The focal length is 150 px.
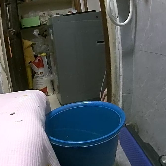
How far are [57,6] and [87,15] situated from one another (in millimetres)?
1000

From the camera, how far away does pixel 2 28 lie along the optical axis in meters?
0.785

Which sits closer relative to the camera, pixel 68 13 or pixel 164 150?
pixel 164 150

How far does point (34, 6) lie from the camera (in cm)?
187.0

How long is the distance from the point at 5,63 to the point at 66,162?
0.711m

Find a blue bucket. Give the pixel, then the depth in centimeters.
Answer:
(87,144), 34.5 centimeters

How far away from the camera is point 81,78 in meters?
1.328

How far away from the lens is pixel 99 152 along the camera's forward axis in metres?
0.369

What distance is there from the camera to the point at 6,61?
83.7 centimetres

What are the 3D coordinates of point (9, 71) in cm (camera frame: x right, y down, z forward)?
(-46.1, -7.2, 86.6)

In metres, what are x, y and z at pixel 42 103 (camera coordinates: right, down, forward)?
(-0.122, 0.064, 0.445)

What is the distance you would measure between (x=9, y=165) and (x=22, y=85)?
1570mm

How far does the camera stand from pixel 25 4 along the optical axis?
5.926ft

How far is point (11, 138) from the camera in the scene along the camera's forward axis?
0.783 ft

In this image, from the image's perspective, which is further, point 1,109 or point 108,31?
point 108,31

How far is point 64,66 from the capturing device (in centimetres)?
125.8

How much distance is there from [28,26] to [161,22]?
1.628m

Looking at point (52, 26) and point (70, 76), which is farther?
point (70, 76)
